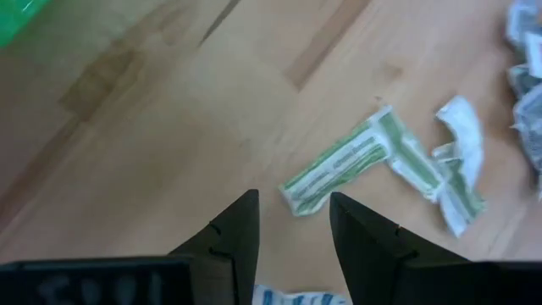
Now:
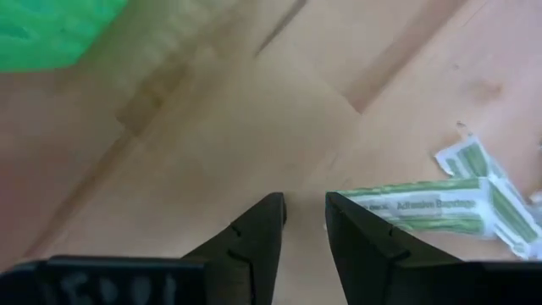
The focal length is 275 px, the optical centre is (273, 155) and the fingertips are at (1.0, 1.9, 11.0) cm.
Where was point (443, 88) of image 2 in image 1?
[361, 69]
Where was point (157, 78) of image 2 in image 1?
[103, 63]
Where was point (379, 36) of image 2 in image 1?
[304, 26]
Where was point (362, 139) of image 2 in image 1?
[302, 113]
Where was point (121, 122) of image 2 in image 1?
[66, 108]
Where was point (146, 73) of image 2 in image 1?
[91, 58]
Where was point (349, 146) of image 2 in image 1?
[292, 120]
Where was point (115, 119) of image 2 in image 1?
[59, 104]
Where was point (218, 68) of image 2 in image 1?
[166, 54]
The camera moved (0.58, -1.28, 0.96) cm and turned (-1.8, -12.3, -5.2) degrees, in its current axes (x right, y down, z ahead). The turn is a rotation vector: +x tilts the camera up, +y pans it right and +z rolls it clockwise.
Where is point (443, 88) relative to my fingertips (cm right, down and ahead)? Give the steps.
Match in image 1: (361, 69)
Lens distortion: small
Without the rotation = (361, 69) rotated by (1.8, 12.3, 5.2) degrees = (443, 62)
Parallax in y = 62 - 88 = -26 px
Pixels from centre = 62 - 155 = -93 px
Depth = (focal length * move down - pixels from centre * move ahead) / parallax = (275 * (-1.28) - (-93) * 0.96) / (-26) = (-352 - (-89.28)) / (-26) = -262.72 / (-26) = 10.1 cm
Right of the camera = (x - centre x) * depth / focal length = (443 - 273) * 10.1 / 275 = 6.2 cm
Down from the camera = (y - centre y) * depth / focal length = (88 - 155) * 10.1 / 275 = -2.5 cm
From the fingertips = (right, down, depth) - fingertips = (6.2, -2.5, 10.1) - (1.0, 1.9, 11.0) = (5.2, -4.4, -0.9) cm
Between the fingers? no
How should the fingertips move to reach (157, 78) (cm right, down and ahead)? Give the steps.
Match in image 1: (103, 63)
Lens distortion: small
Without the rotation = (103, 63) rotated by (1.8, 12.3, 5.2) degrees = (183, 51)
Parallax in y = 51 - 78 = -27 px
Pixels from centre = 51 - 155 = -104 px
Depth = (focal length * move down - pixels from centre * move ahead) / parallax = (275 * (-1.28) - (-104) * 0.96) / (-27) = (-352 - (-99.84)) / (-27) = -252.16 / (-27) = 9.3 cm
Right of the camera = (x - centre x) * depth / focal length = (157 - 273) * 9.3 / 275 = -3.9 cm
Down from the camera = (y - centre y) * depth / focal length = (78 - 155) * 9.3 / 275 = -2.6 cm
From the fingertips = (right, down, depth) - fingertips = (-3.9, -2.6, 9.3) - (1.0, 1.9, 11.0) = (-4.9, -4.5, -1.7) cm
Between the fingers? no
